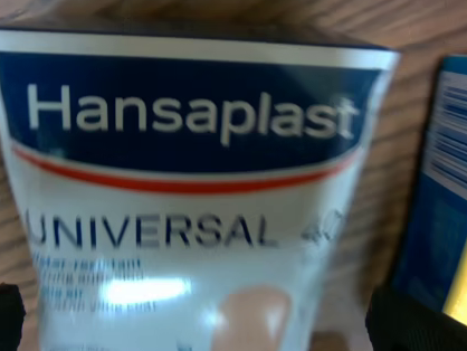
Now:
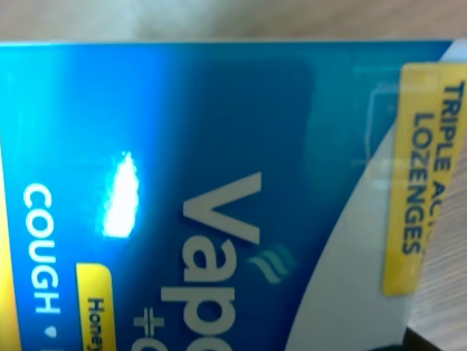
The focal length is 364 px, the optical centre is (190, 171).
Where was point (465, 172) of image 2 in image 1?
out of view
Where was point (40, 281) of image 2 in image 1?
moved
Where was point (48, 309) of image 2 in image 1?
moved
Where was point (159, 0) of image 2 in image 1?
out of view
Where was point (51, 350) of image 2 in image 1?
moved
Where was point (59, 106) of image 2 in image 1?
out of view
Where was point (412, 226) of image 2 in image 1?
moved
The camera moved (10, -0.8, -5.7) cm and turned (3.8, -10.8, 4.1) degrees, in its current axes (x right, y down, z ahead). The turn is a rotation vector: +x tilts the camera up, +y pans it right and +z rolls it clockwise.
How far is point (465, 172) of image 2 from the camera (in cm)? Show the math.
Same point in image 1: out of view, so can't triangulate
Depth by eye ≈ 14.8 cm
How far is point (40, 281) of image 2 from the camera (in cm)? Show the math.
Same point in image 1: it moved, so can't triangulate
Depth by eye ≈ 5.8 cm
